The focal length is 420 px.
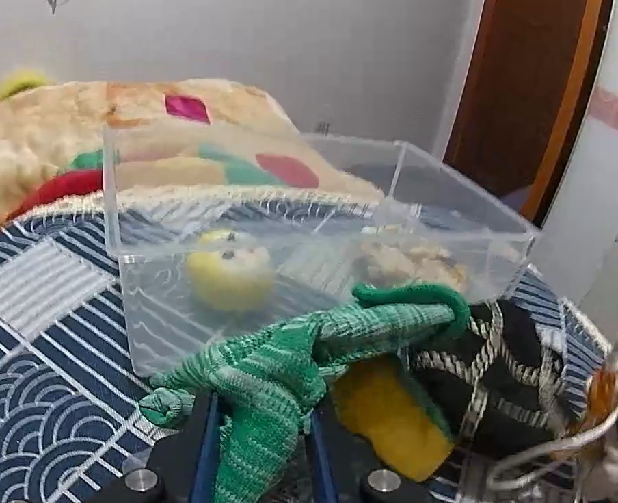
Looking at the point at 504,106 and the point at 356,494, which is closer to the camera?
the point at 356,494

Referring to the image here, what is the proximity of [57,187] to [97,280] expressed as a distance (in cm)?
25.2

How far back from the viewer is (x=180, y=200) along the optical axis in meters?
0.331

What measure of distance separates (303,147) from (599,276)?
77.1cm

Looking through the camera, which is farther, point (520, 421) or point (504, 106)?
point (504, 106)

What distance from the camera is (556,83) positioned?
164.3cm

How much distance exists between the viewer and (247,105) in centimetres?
84.5

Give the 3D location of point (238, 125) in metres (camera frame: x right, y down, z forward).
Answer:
(-0.131, -0.246, 0.784)

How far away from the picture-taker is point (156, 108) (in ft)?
2.304

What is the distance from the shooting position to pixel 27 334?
0.586 feet

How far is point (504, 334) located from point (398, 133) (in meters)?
2.166

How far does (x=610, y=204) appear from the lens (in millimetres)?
1065

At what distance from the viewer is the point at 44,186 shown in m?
0.412

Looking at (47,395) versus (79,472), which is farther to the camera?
(47,395)

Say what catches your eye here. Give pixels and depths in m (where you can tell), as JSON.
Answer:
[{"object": "yellow plush ball", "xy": [230, 271], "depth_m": 0.164}, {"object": "colourful blanket", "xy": [141, 126]}, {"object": "patterned soft toy", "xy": [407, 264], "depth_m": 0.208}, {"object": "green knitted cloth", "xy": [297, 360], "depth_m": 0.112}, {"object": "clear plastic bin", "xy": [305, 236]}, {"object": "yellow sponge", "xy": [394, 420], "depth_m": 0.150}]

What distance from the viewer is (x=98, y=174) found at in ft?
1.345

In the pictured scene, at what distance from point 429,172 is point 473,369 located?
20.8 centimetres

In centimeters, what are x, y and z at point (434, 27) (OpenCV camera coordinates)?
(67.8, -118.2, 192.6)
